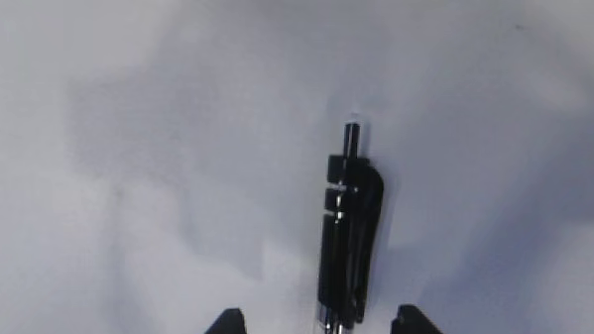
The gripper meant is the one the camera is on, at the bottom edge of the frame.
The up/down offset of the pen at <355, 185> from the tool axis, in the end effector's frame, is 0.027 meters up.
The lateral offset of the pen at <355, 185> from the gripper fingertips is 0.011 meters right.
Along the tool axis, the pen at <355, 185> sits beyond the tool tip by 0.023 meters.
